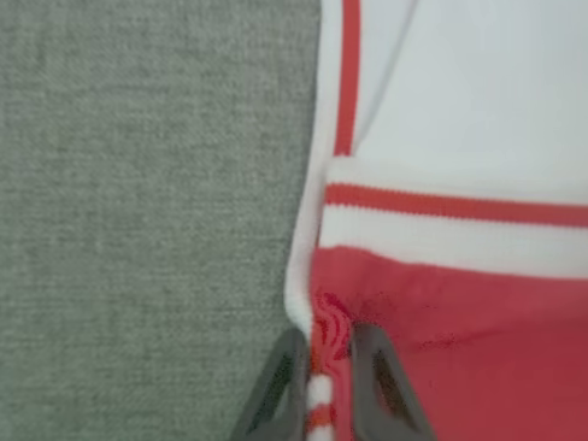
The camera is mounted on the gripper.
depth at the point at (346, 93)	12 centimetres.
depth at the point at (456, 107)	12 centimetres.
depth at the point at (454, 380)	10 centimetres.
depth at the point at (323, 306)	10 centimetres.
depth at the point at (468, 248)	11 centimetres.
depth at the point at (115, 190)	11 centimetres.
